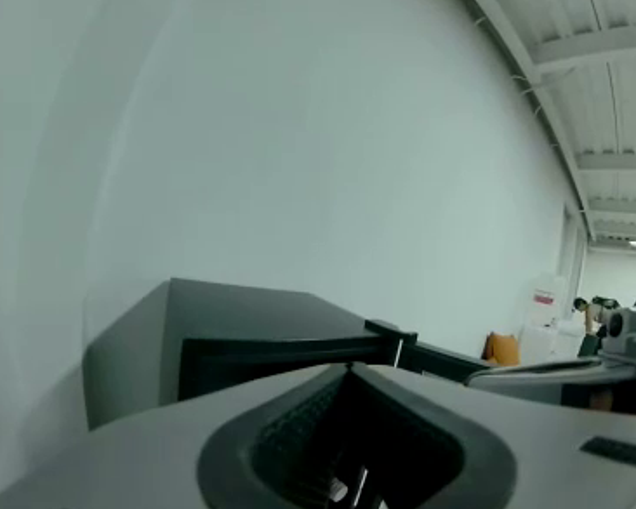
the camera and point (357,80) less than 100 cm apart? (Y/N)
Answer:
Y
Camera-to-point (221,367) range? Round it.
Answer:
30 cm
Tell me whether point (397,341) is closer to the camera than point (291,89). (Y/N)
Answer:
Y
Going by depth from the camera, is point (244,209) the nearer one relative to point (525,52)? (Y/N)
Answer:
Y
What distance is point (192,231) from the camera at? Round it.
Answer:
58 cm
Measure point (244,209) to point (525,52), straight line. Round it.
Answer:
201 cm
